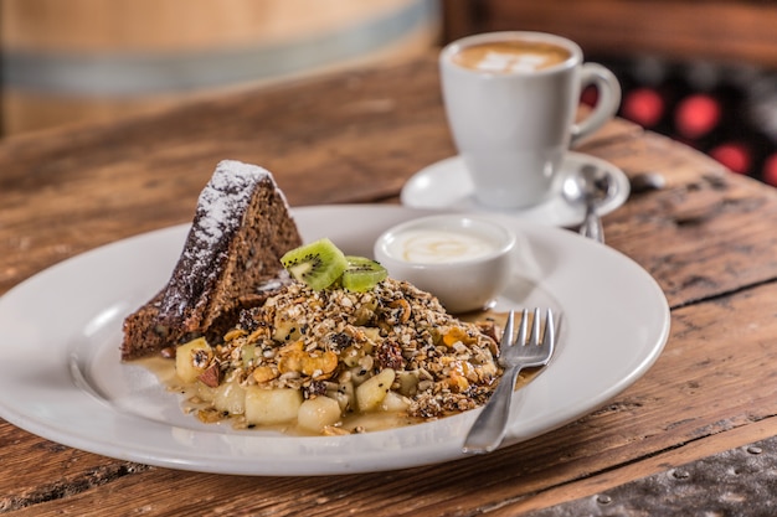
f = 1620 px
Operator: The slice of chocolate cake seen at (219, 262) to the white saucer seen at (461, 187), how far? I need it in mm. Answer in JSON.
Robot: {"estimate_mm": 238}
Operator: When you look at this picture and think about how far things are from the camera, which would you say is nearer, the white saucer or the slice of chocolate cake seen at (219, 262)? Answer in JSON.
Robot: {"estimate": "slice of chocolate cake"}
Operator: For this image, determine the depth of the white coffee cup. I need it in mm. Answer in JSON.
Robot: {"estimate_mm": 954}
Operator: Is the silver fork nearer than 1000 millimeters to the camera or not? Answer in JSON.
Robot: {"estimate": true}
